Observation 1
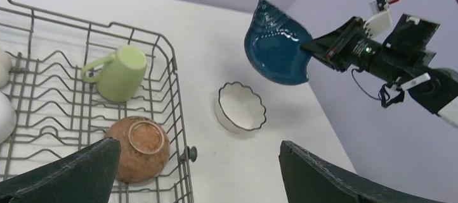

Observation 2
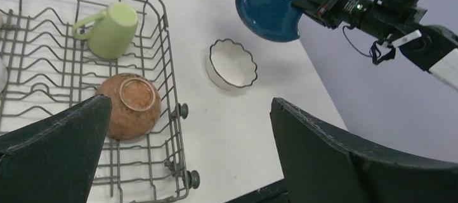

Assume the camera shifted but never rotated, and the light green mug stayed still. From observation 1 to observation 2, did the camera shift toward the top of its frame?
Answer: No.
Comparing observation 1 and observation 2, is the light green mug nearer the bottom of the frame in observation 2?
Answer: No.
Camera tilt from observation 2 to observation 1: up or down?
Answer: Up.
